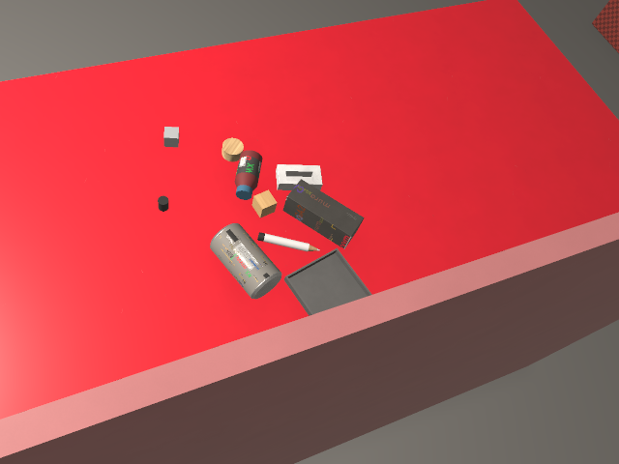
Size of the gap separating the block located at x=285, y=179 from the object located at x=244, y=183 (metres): 0.030
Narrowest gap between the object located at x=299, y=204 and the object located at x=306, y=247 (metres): 0.033
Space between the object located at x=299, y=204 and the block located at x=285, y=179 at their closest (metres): 0.007
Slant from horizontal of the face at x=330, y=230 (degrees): 89
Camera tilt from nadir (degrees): 32
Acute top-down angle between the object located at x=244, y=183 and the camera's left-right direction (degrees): 84
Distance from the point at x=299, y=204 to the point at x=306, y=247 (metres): 0.079
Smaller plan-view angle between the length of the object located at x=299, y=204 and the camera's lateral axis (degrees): 31
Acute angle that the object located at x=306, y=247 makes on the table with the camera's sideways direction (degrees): 9
